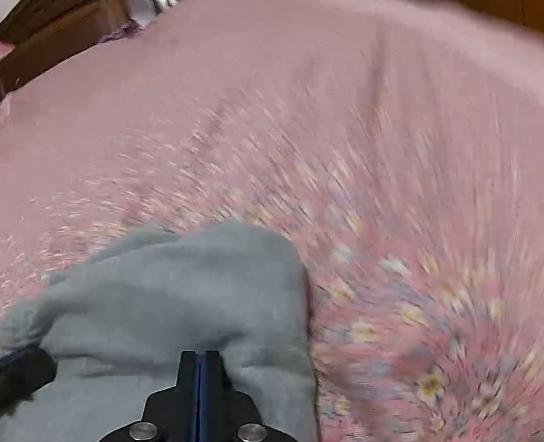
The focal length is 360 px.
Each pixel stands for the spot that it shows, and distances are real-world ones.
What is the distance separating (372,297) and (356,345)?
0.023m

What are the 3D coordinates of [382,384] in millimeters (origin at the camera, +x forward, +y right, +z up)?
(111, 41, -55)

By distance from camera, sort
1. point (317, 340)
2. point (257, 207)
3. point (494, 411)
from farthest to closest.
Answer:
1. point (257, 207)
2. point (317, 340)
3. point (494, 411)

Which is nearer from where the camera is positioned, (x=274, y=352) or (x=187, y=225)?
(x=274, y=352)

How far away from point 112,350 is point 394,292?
4.83 inches

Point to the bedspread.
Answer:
[440,144]

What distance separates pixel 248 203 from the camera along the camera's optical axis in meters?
0.208

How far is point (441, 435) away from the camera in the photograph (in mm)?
92

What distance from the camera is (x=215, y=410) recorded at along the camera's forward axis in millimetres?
85

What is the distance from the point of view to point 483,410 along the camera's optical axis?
9.2cm

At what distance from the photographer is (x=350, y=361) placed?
119 mm

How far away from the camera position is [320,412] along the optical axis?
11.1 centimetres

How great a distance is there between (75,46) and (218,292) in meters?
1.766

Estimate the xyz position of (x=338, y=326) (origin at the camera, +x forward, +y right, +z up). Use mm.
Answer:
(133, 27, -40)

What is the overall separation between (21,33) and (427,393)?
199.5 centimetres

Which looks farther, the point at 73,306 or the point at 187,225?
the point at 187,225

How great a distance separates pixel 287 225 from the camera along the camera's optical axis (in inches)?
7.23

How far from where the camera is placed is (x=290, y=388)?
0.354 feet

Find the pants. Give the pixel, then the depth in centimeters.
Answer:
[181, 288], 13.9 centimeters
